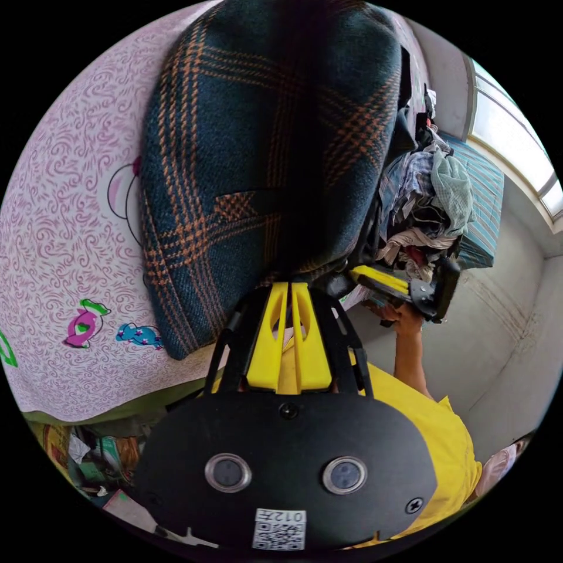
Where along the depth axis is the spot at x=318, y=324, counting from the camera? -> The depth is 9.0 cm.
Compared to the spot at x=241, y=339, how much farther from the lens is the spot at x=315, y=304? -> 2.3 cm behind.
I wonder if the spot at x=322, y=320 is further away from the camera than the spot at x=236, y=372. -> Yep.
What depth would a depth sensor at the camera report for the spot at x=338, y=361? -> Looks like 6.9 cm.
